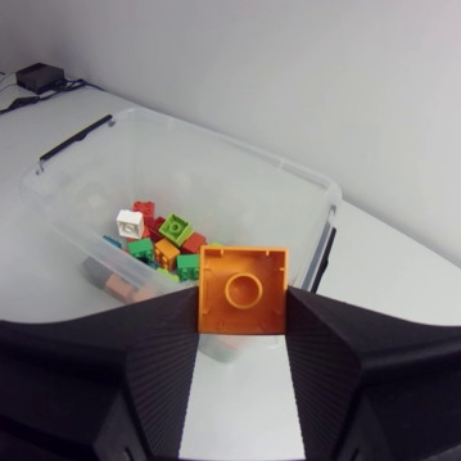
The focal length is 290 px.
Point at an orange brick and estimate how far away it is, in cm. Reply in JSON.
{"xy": [242, 289], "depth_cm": 9.5}
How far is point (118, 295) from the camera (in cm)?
32.7
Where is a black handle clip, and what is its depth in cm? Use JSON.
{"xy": [77, 138], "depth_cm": 27.1}
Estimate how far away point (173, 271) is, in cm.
37.3
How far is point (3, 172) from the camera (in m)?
0.46
